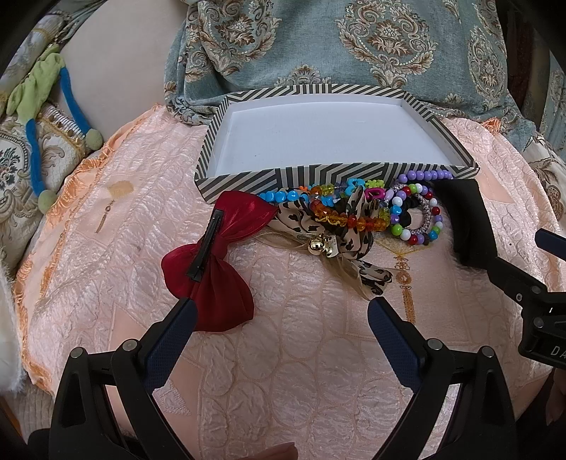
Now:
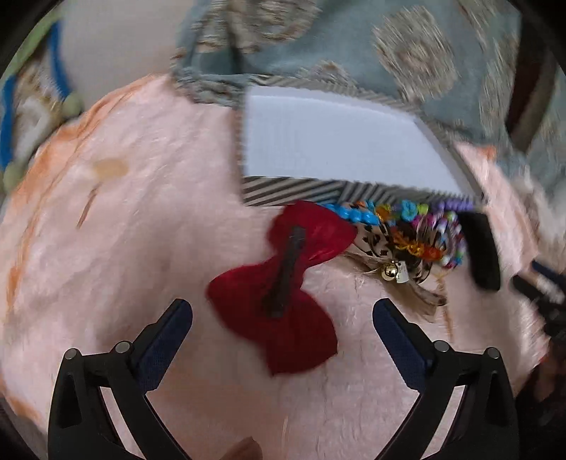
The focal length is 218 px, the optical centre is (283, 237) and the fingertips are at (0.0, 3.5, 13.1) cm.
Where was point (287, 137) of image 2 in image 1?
[254, 142]
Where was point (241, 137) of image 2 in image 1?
[203, 149]
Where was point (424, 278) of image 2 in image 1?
[364, 252]
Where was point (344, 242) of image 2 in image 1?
[262, 220]
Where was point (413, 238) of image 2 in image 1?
[343, 211]
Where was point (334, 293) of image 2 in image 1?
[262, 267]
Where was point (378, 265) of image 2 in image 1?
[307, 240]
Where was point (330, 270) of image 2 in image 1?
[262, 248]
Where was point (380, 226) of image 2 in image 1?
[297, 202]
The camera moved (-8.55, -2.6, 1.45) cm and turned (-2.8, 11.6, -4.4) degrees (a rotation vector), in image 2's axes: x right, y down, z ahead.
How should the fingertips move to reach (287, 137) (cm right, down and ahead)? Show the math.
Same point in image 1: (254, 142)
Lens distortion: small
Without the rotation = (254, 142) rotated by (2.8, -11.6, 4.4) degrees = (214, 120)
Parallax in x = 214 − 287 = -73 px
Pixels from centre = 214 − 283 = -69 px
Depth = (focal length × move right − pixels from centre × move ahead) / parallax = (218 × (-8.55) − (-69) × 1.45) / (-73) = (-1863.9 − (-100.05)) / (-73) = -1763.85 / (-73) = 24.2 cm
Right of the camera ≈ 0.5 cm
Down from the camera ≈ -12.0 cm
Offset = (right, down, depth) − fingertips = (0.5, -12.0, 24.2) − (0.0, 3.5, 13.1) = (0.5, -15.5, 11.1) cm
If I closed now, would that point be between the fingertips? no
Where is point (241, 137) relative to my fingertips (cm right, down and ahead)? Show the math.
Same point in image 1: (203, 149)
Lens distortion: too large to triangulate
Estimated depth ≈ 18.3 cm
Right of the camera ≈ -3.9 cm
Down from the camera ≈ -9.2 cm
Offset = (right, down, depth) − fingertips = (-3.9, -9.2, 18.3) − (0.0, 3.5, 13.1) = (-3.9, -12.7, 5.2) cm
If I closed now, would that point be between the fingertips? no
